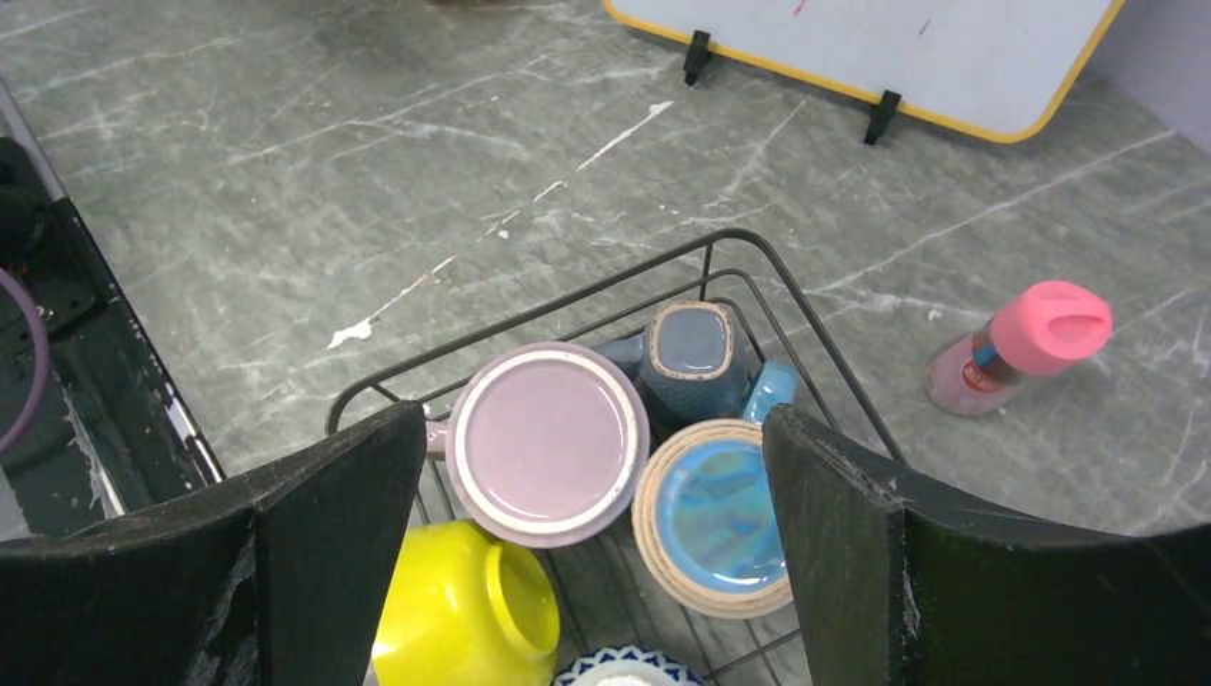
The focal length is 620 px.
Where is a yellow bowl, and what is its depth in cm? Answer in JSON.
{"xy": [460, 606], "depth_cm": 27.0}
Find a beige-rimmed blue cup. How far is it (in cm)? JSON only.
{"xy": [714, 518], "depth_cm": 26.6}
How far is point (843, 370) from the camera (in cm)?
31.7
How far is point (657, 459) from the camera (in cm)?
27.6
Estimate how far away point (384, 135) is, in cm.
50.7
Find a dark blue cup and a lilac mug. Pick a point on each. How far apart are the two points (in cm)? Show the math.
Dark blue cup: at (690, 356), depth ~ 31.3 cm
Lilac mug: at (544, 440), depth ~ 30.8 cm
Gap across the image ~ 8.4 cm
Depth gap = 31.3 - 30.8 = 0.5 cm
Total distance = sqrt(gap across the image**2 + depth gap**2) = sqrt(8.4**2 + 0.5**2) = 8.4 cm
